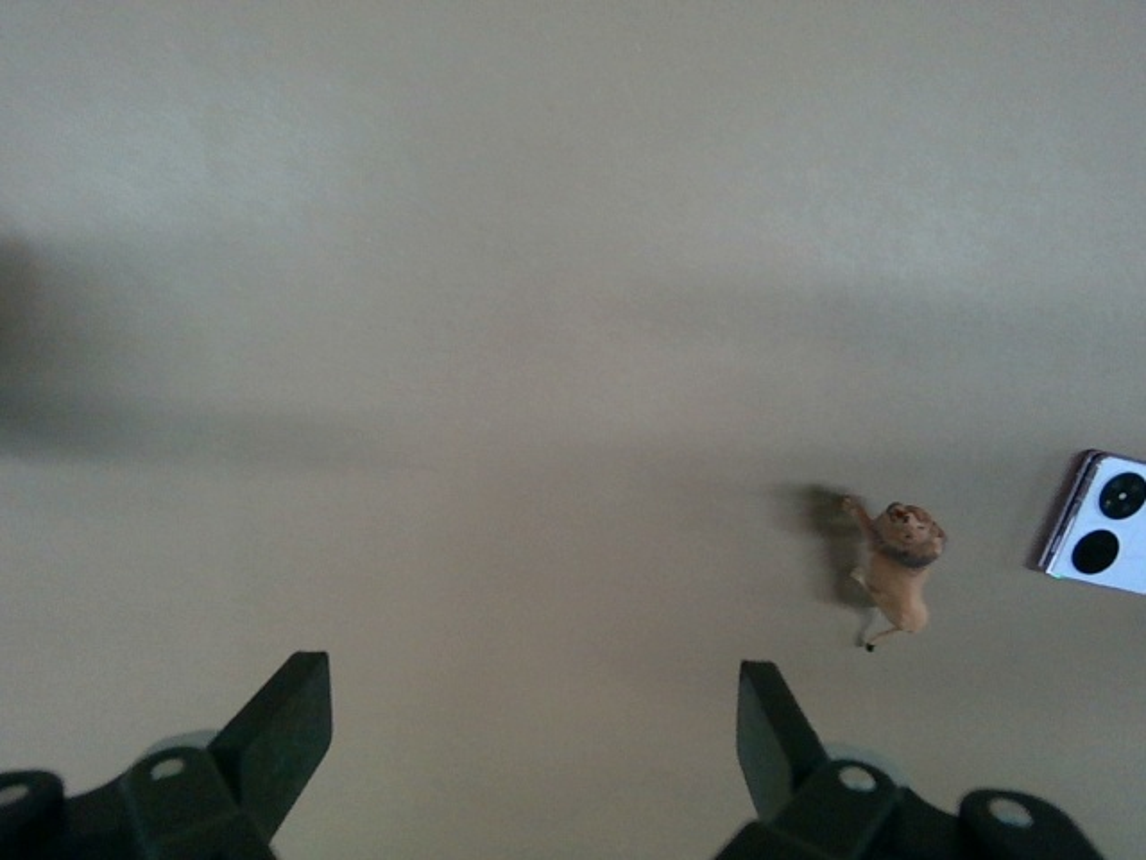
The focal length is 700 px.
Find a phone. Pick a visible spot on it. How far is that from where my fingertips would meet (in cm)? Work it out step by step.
Where the fingertips would meet: pixel (535, 700), depth ≈ 16.4 cm
Phone: pixel (1098, 525), depth ≈ 44.7 cm
Ahead = object depth − fingertip depth = 44.7 − 16.4 = 28.3 cm
Right of the fingertips ≈ 34.9 cm
Down from the fingertips ≈ -0.5 cm
Straight-line distance = √(ahead² + right² + down²) = √(28.3² + 34.9² + (-0.5)²) = 44.9 cm
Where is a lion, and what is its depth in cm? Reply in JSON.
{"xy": [896, 563], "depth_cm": 38.9}
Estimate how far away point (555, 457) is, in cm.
42.0
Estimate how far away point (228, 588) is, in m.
0.430
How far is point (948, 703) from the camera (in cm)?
48.6
